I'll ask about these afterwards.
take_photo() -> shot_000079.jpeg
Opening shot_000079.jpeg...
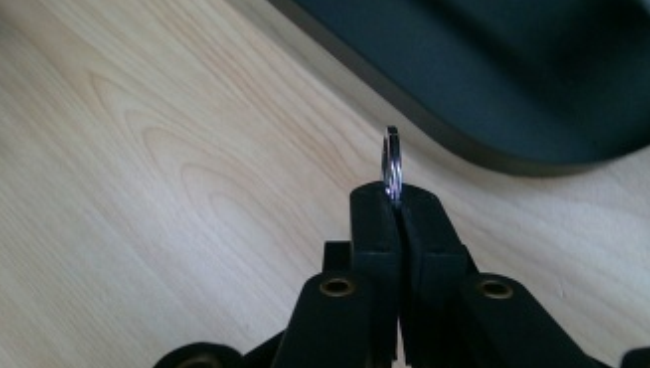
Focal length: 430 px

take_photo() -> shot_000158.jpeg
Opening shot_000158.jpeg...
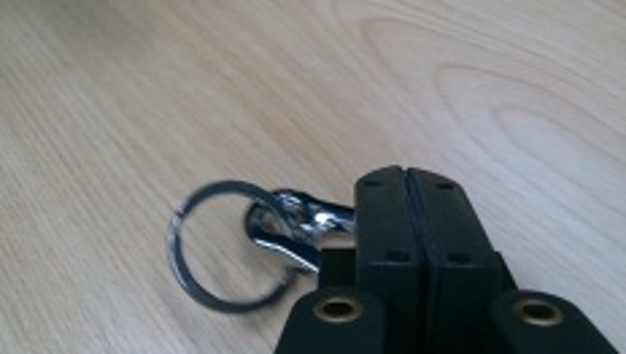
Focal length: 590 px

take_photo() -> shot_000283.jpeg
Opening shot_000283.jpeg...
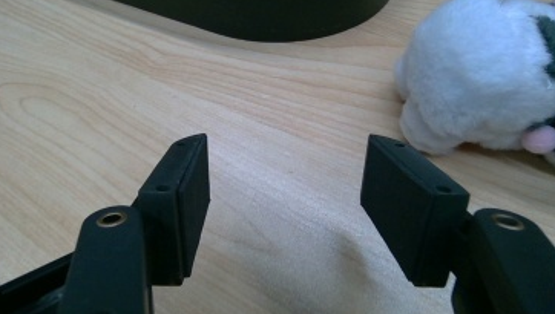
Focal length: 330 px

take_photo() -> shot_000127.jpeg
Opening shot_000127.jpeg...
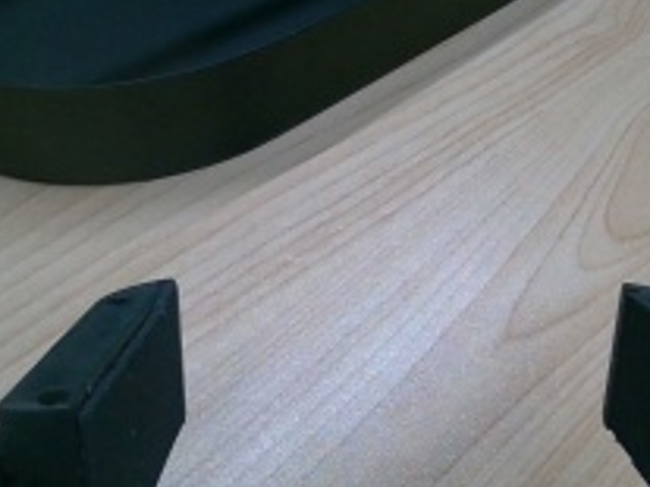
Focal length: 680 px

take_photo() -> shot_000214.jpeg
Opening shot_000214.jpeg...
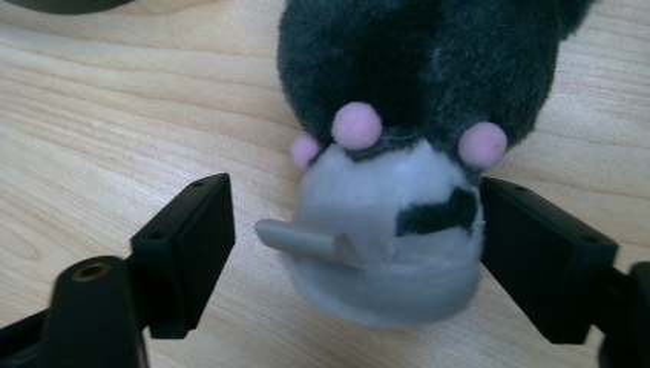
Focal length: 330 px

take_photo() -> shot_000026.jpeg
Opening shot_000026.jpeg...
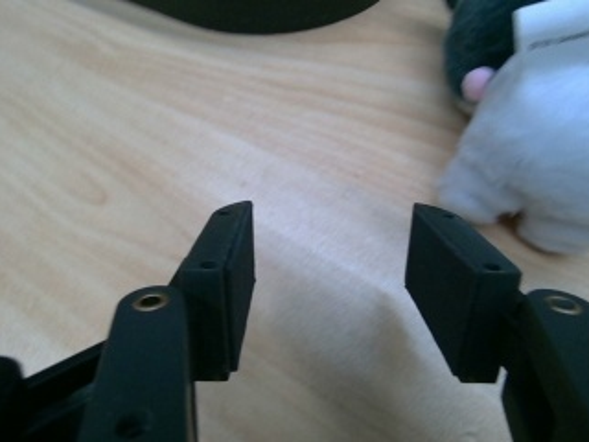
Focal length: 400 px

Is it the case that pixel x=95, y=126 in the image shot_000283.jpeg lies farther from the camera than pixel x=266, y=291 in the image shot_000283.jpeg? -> Yes.
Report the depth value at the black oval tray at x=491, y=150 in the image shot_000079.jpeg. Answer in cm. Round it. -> 17cm.
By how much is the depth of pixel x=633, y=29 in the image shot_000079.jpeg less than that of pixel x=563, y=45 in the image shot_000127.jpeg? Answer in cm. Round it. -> 5cm.
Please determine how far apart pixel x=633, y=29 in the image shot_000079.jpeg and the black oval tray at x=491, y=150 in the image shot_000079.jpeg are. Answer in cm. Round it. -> 10cm.
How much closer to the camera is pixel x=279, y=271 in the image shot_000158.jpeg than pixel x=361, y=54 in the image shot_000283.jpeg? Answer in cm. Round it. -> 5cm.
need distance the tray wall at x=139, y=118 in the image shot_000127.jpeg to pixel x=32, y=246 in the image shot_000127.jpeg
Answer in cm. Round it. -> 4cm.
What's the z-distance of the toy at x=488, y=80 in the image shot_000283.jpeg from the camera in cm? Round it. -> 11cm.
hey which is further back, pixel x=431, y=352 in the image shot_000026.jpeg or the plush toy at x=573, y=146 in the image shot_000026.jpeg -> Pixel x=431, y=352 in the image shot_000026.jpeg.
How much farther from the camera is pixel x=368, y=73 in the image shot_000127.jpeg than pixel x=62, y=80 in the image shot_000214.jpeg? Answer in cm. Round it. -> 9cm.
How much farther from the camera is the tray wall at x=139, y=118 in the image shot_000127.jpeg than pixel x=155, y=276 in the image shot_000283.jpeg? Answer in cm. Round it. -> 11cm.
